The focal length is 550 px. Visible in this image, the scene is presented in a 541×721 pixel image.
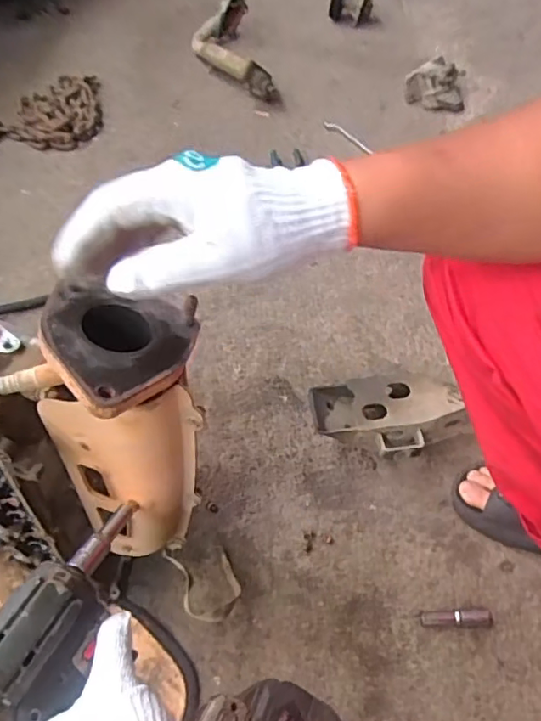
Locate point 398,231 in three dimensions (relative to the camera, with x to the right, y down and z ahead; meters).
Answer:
(0.082, -0.080, 0.364)

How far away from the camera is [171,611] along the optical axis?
0.650 m

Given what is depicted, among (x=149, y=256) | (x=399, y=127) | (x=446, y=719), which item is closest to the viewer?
(x=149, y=256)

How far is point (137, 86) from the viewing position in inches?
55.96

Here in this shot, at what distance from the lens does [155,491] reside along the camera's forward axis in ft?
1.683

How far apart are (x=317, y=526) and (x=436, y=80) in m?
1.067

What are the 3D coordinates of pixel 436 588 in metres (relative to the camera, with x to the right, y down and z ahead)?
(0.209, 0.288, 0.664)

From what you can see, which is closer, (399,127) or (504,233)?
(504,233)

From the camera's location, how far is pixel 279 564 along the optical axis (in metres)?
0.688

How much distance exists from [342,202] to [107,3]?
1.901m

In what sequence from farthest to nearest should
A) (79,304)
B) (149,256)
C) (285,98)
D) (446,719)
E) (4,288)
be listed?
(285,98), (4,288), (446,719), (79,304), (149,256)

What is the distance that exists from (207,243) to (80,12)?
1.879 metres

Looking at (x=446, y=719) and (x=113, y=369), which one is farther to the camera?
(x=446, y=719)

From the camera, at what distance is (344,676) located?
60.0 cm

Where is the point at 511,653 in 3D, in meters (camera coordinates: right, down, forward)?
(0.283, 0.345, 0.613)

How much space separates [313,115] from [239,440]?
852 mm

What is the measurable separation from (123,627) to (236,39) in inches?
62.55

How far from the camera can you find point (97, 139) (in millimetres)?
1345

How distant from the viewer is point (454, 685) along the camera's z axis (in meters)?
0.592

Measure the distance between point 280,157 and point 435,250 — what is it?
97.7 cm

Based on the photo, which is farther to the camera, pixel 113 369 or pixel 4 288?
pixel 4 288

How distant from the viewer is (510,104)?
1268mm

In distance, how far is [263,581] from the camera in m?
0.673
